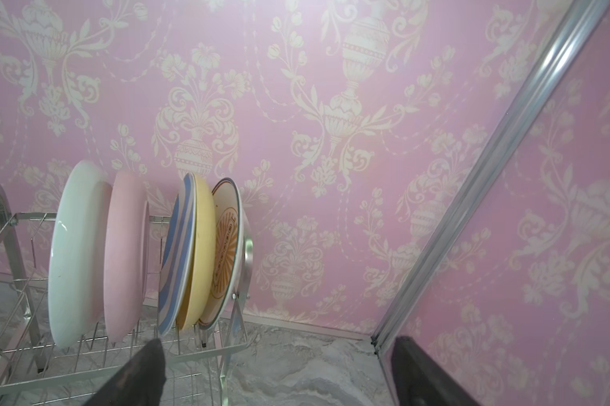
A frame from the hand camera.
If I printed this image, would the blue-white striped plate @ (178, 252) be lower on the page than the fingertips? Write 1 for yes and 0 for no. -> 0.
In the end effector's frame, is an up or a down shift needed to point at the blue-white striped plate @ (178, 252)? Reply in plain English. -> In the end effector's frame, the vertical direction toward the blue-white striped plate @ (178, 252) is down.
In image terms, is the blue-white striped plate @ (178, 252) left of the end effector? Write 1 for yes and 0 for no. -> 1
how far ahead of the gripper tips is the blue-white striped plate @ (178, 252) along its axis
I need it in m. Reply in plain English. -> In the pointing direction, the distance still to close between the jaws and the blue-white striped plate @ (178, 252) is 0.198 m.
